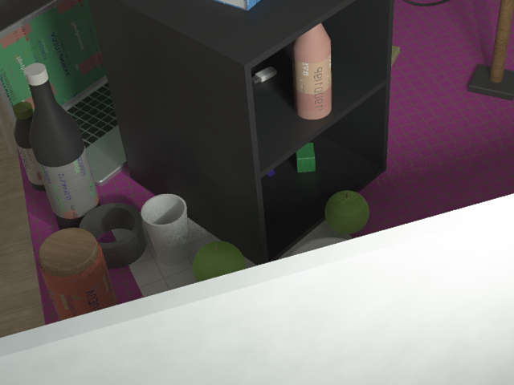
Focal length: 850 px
What depth does the camera see the jar at [75, 273] at? Give it in m.
About 1.13 meters.
Of point [10, 140] and the bottle at [59, 153], which lies nearer to the camera?
The bottle at [59, 153].
Measure point [69, 238] to the jar at [75, 273], straight line. Give it in m.
About 0.06 meters.
Identify whichever of point [396, 104] and point [165, 111] lies farther from the camera.
Point [396, 104].
What is the Euclidean distance between point [165, 111] and the bottle at [59, 153]? Give it in m.
About 0.17 meters.
Which is the more faraway one, point [69, 238] or point [285, 222]?
Point [285, 222].
